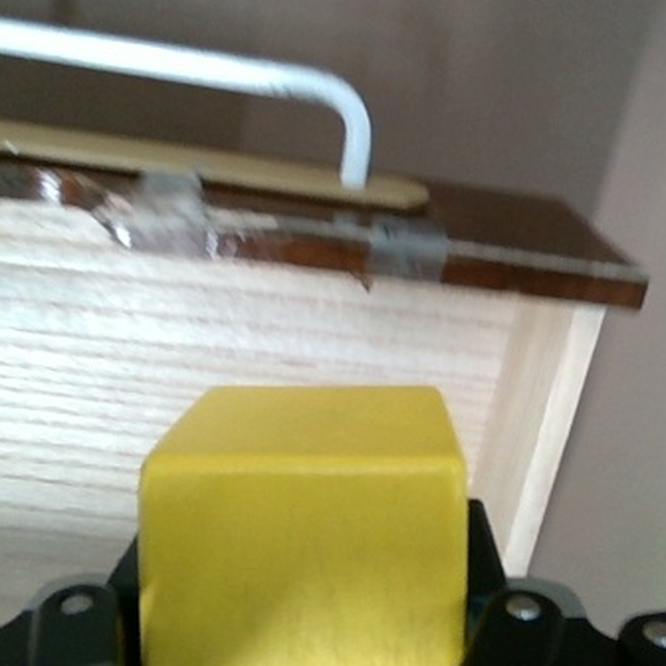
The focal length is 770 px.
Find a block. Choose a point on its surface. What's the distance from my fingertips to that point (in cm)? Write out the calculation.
Where the fingertips would meet: pixel (325, 540), depth ≈ 16.4 cm
Block: pixel (302, 534), depth ≈ 11.9 cm
Forward = object depth - fingertip depth = 11.9 - 16.4 = -4.5 cm
Right of the fingertips ≈ -0.1 cm
Down from the fingertips ≈ -1.7 cm
Total distance = √(forward² + right² + down²) = √((-4.5)² + (-0.1)² + (-1.7)²) = 4.8 cm
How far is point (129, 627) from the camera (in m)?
0.125
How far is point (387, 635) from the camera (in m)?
0.120
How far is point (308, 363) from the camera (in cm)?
29.7
